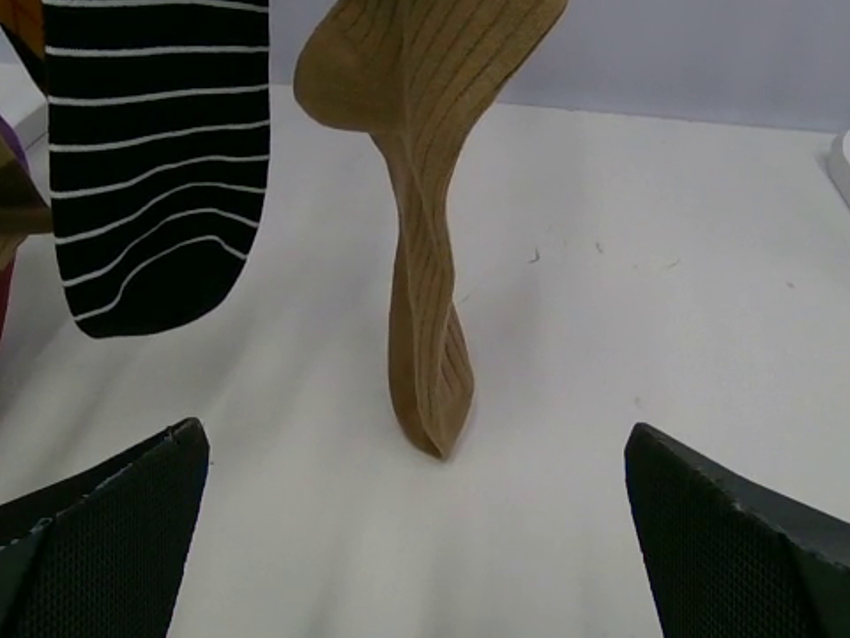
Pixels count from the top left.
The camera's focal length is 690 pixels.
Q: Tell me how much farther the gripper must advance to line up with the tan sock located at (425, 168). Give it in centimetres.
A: 9.6
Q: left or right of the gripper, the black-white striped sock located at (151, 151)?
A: left
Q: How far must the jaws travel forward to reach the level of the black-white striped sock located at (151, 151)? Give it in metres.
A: 0.083
